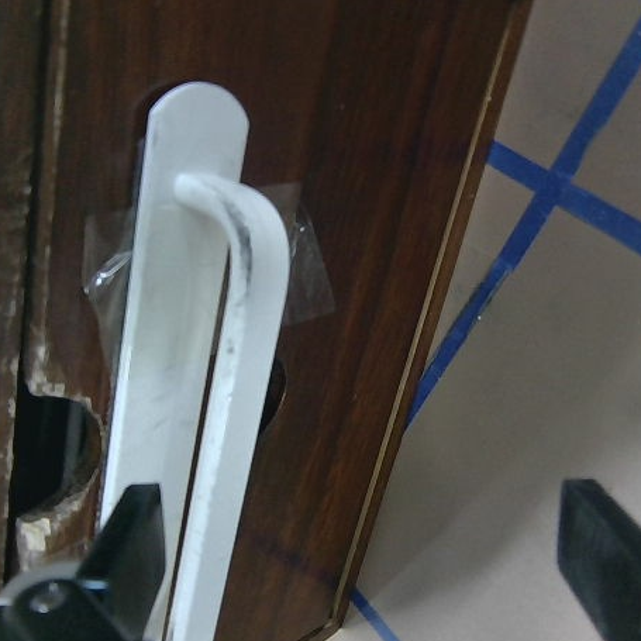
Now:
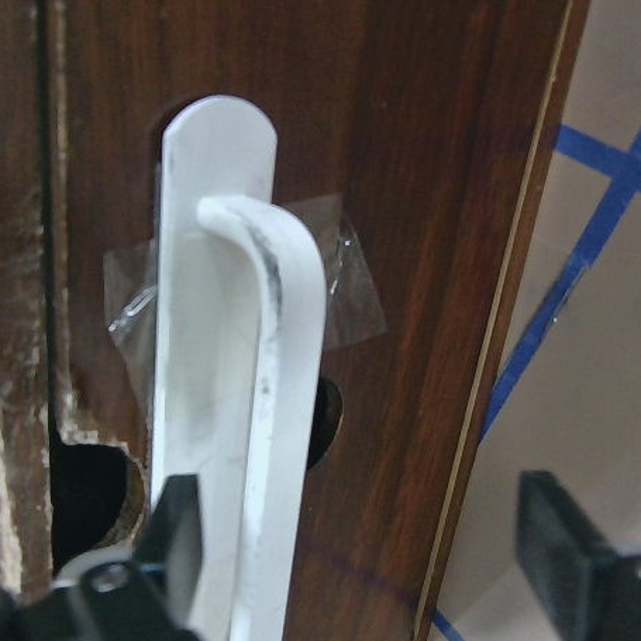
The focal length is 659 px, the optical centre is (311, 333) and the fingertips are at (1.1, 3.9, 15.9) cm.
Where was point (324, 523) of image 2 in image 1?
[262, 491]
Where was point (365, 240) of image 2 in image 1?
[318, 228]
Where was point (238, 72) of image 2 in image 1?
[218, 63]
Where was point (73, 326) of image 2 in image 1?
[52, 282]
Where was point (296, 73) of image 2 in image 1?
[268, 70]
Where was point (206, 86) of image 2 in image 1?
[189, 72]
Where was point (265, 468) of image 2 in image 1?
[224, 422]
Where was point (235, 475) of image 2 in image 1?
[187, 438]
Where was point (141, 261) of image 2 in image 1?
[119, 227]
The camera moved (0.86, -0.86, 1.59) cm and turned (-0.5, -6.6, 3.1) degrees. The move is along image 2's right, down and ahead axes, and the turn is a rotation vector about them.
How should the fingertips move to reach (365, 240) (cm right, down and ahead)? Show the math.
In image 1: (318, 228)
Lens distortion: small
With the camera's turn undone = (318, 228) rotated by (0.5, 6.6, -3.1) degrees = (388, 219)
Parallax in x = 388 - 365 = 23 px
Pixels from centre = 388 - 311 = 77 px
Depth = (focal length * move right - pixels from centre * move ahead) / parallax = (659 * 0.86 - 77 * 1.59) / 23 = (566.74 - 122.43) / 23 = 444.31 / 23 = 19.3 cm
Right of the camera = (x - centre x) * depth / focal length = (365 - 311) * 19.3 / 659 = 1.6 cm
Down from the camera = (y - centre y) * depth / focal length = (240 - 333) * 19.3 / 659 = -2.7 cm
Offset = (right, down, depth) - fingertips = (1.6, -2.7, 19.3) - (1.1, 3.9, 15.9) = (0.5, -6.6, 3.4) cm
Would the fingertips close on that exact spot? no
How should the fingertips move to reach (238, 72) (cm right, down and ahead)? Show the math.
In image 1: (218, 63)
Lens distortion: small
With the camera's turn undone = (218, 63) rotated by (0.5, 6.6, -3.1) degrees = (280, 63)
Parallax in x = 280 - 238 = 42 px
Pixels from centre = 280 - 311 = -31 px
Depth = (focal length * move right - pixels from centre * move ahead) / parallax = (659 * 0.86 - (-31) * 1.59) / 42 = (566.74 - (-49.29)) / 42 = 616.03 / 42 = 14.7 cm
Right of the camera = (x - centre x) * depth / focal length = (238 - 311) * 14.7 / 659 = -1.6 cm
Down from the camera = (y - centre y) * depth / focal length = (72 - 333) * 14.7 / 659 = -5.8 cm
Offset = (right, down, depth) - fingertips = (-1.6, -5.8, 14.7) - (1.1, 3.9, 15.9) = (-2.7, -9.7, -1.2) cm
Would the fingertips close on that exact spot? no
